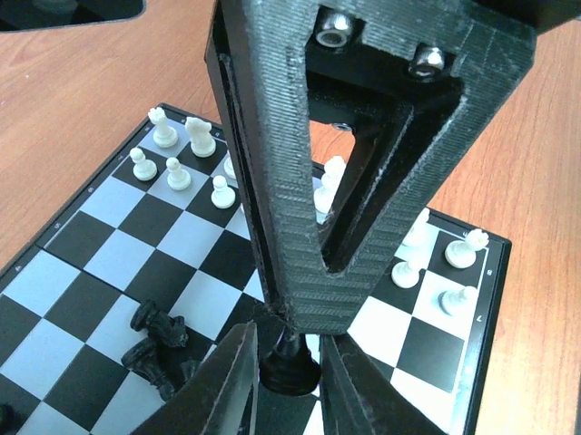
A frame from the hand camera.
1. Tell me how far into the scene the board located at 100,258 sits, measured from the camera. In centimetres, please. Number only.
21.9
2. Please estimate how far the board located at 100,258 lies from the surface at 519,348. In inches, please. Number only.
10.3
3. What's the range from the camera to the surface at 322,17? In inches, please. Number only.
2.5
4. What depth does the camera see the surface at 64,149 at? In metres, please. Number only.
0.282
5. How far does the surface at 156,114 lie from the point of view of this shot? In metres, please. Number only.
0.243
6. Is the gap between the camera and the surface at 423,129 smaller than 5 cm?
Nope.
